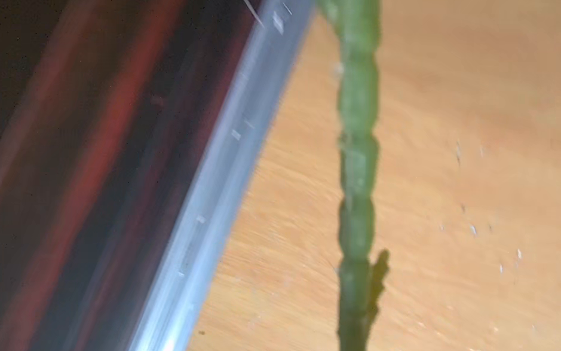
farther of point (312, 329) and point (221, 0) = point (221, 0)
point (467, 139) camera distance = 31.0 cm
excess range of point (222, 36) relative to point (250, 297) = 7.6 cm
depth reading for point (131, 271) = 40.6 cm
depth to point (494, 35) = 31.7 cm
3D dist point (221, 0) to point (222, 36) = 3.4 cm
